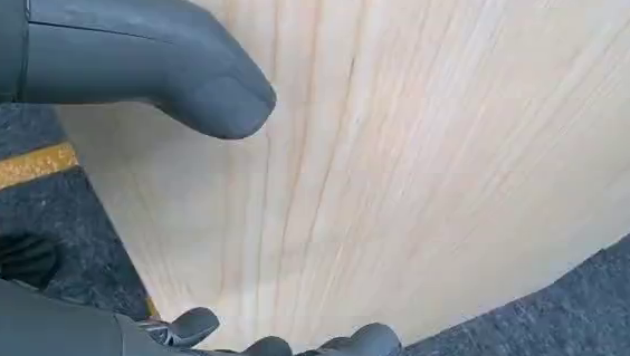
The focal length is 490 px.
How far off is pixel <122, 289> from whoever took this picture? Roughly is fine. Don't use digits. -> sixty centimetres
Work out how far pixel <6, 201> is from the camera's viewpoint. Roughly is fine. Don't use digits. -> sixty-three centimetres
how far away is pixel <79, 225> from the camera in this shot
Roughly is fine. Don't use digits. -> sixty-three centimetres
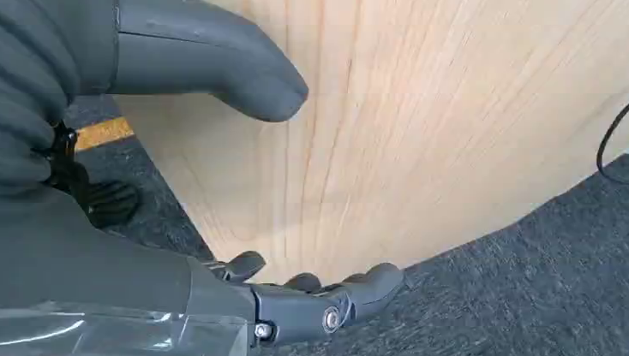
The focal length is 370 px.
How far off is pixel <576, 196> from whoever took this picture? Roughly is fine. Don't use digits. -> sixty-two centimetres
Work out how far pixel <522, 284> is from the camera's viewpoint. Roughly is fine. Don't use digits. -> fifty-seven centimetres
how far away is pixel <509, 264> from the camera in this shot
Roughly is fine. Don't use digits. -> fifty-eight centimetres
